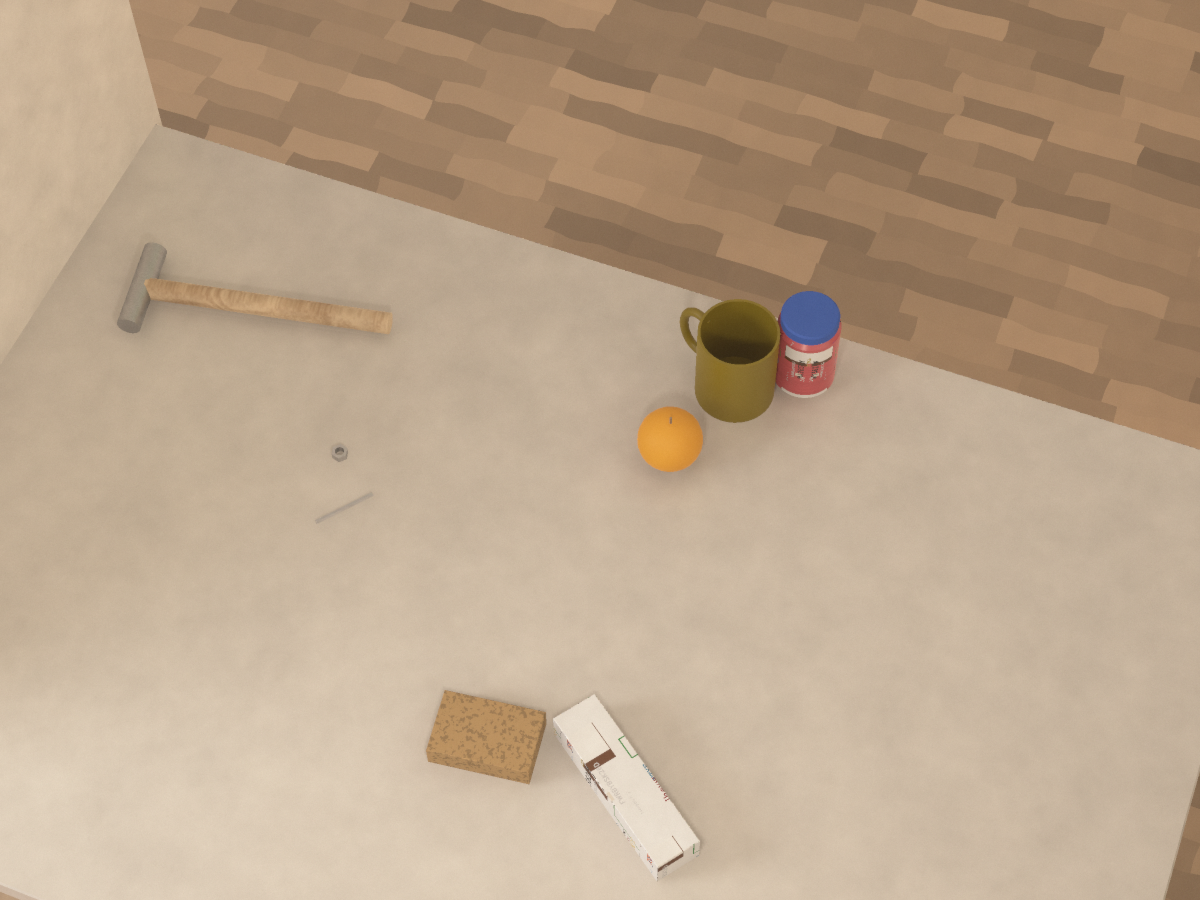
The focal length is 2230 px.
Looking at this photo, what's the depth of the box near (486, 737)? No need to be exact. Tell me briefly.
Answer: Roughly 2.2 metres.
Say the depth of the mug near (738, 344). No need to be exact. Answer in a sentence.
Answer: It's roughly 2.5 metres from the lens.
what is distance between the mug near (738, 344) and the jar near (808, 344)
No need to be exact. Tell me briefly.
Answer: About 0.1 metres.
Does the jar near (808, 344) lie beyond 1 metre of the camera? Write 1 for yes and 0 for no.
Answer: 1
Find the depth of the spot at pixel (495, 604). No need to be exact. Tell me briefly.
Answer: Approximately 2.4 metres.
